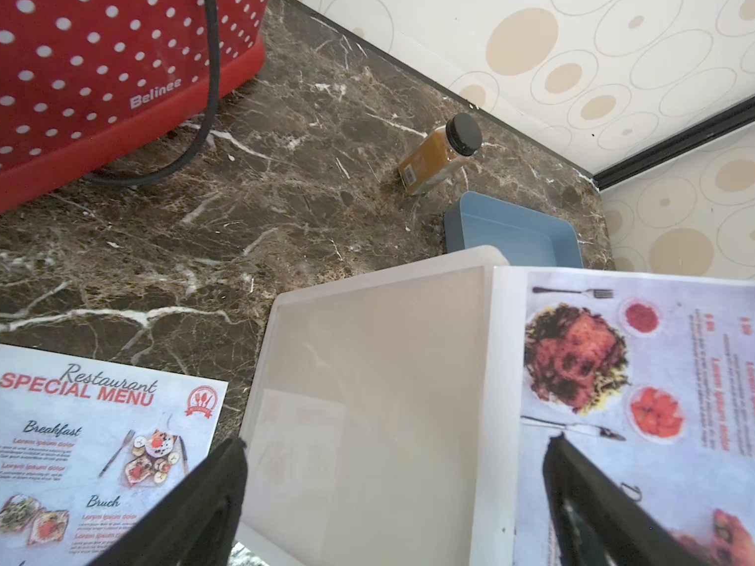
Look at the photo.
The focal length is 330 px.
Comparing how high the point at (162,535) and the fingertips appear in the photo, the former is lower.
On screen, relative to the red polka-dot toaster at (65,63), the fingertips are lower.
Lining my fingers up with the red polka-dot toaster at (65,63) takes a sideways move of 175mm to the left.
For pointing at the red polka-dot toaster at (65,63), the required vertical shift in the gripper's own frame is up.
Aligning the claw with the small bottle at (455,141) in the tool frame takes 66mm to the right and 41mm up.
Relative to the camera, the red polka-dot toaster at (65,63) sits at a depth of 177mm.
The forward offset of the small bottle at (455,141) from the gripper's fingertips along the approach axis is 312mm.
